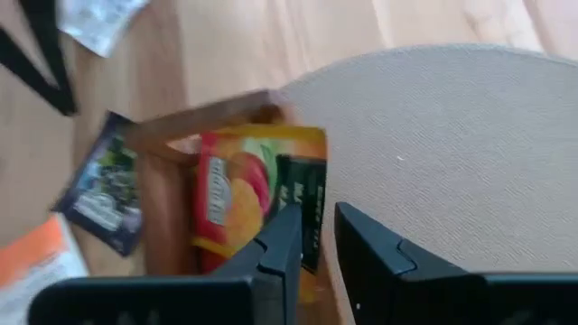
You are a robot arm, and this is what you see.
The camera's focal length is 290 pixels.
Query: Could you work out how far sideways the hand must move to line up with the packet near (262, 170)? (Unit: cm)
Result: Left by 2.4 centimeters.
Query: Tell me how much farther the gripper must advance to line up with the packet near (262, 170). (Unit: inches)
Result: ~0.5 inches.
